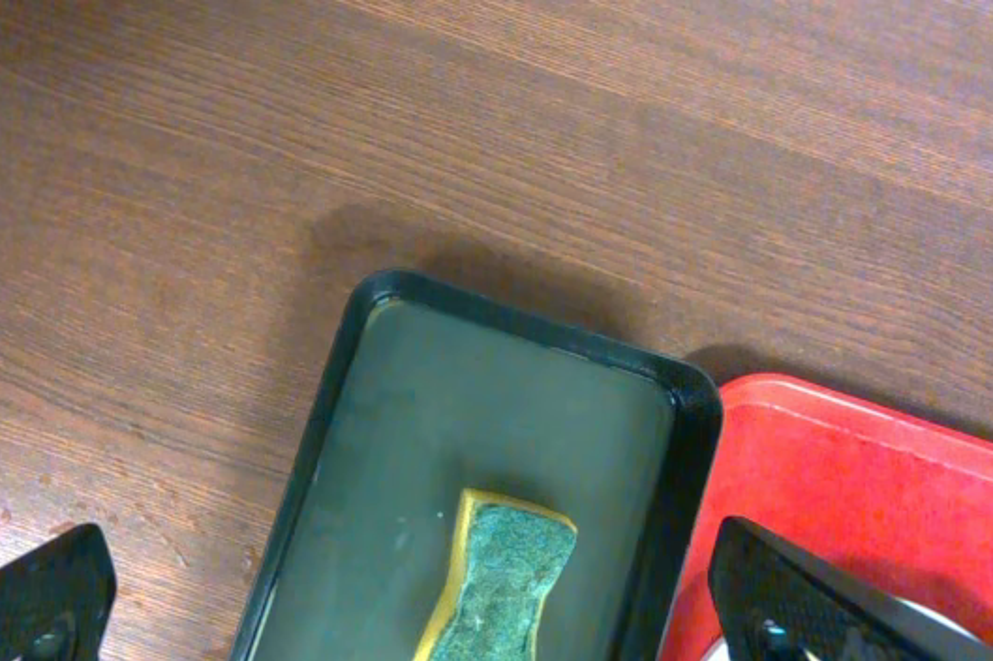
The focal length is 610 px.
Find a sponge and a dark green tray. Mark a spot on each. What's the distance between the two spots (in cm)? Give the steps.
Sponge: at (513, 538), depth: about 29.3 cm
Dark green tray: at (479, 397), depth: about 32.5 cm
Offset across the image: about 6.6 cm
Depth offset = 32.5 - 29.3 = 3.2 cm
Straight-line distance = sqrt(offset across the image^2 + depth offset^2) = sqrt(6.6^2 + 3.2^2) = 7.3 cm
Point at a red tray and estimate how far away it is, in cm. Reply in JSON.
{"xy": [871, 485], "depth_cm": 33.0}
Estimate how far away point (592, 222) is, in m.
0.345
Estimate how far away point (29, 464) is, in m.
0.314
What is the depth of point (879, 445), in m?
0.333
